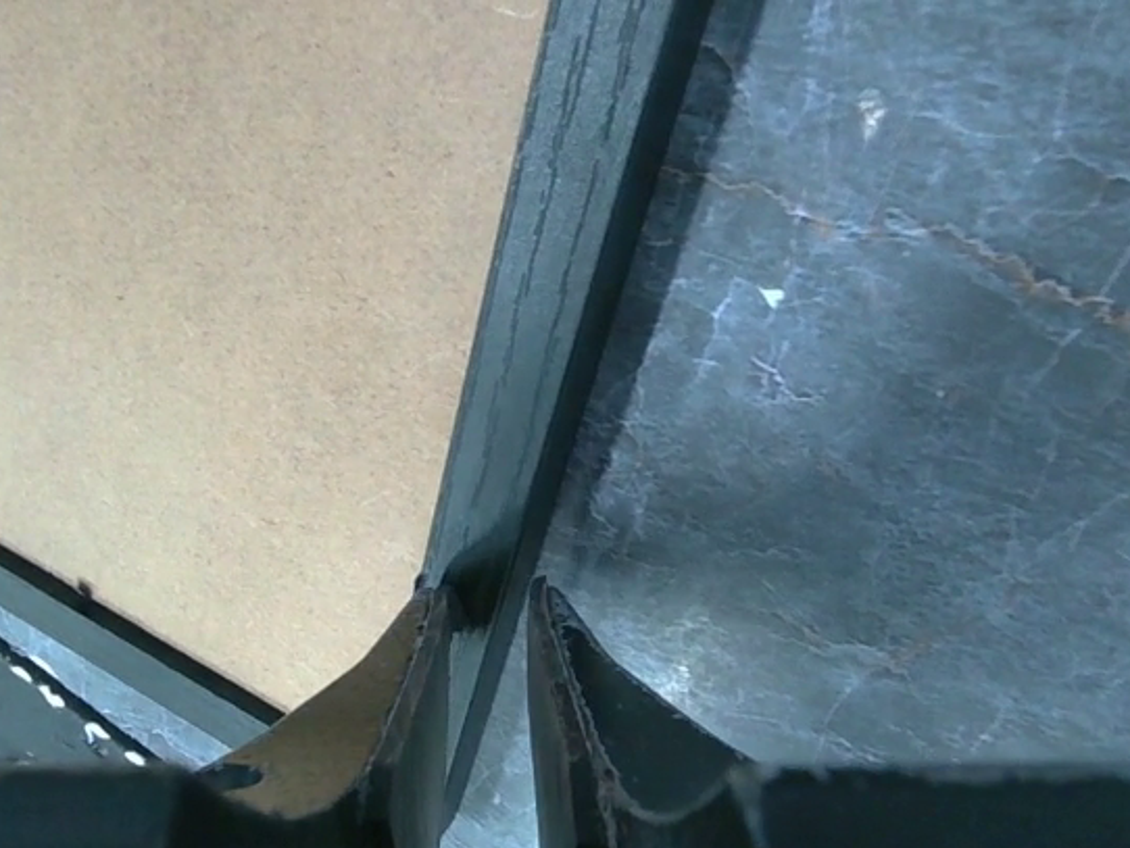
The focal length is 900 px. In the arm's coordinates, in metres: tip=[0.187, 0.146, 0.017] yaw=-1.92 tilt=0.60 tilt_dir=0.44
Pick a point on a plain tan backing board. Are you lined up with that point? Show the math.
Plain tan backing board: pixel (69, 238)
Going straight down, the gripper lands at: (496, 595)
Gap right in the picture ≈ -0.083 m
Gap up in the picture ≈ 0.053 m
Picture right, in the arm's axes = (cos(yaw), sin(yaw)) = (cos(-1.92), sin(-1.92)) = (-0.342, -0.940)
Picture up, in the arm's axes = (-sin(yaw), cos(yaw)) = (0.940, -0.342)
Move = gap right × picture right + gap up × picture up = -0.083 × (-0.342, -0.940) + 0.053 × (0.940, -0.342) = (0.078, 0.060) m
Goal = tip + move = (0.187, 0.146) + (0.078, 0.060) = (0.265, 0.206) m
Length of the move = √(0.078² + 0.060²) = 0.098 m
Lined up (within 0.02 m)? 0.098 ≥ 0.02, so no
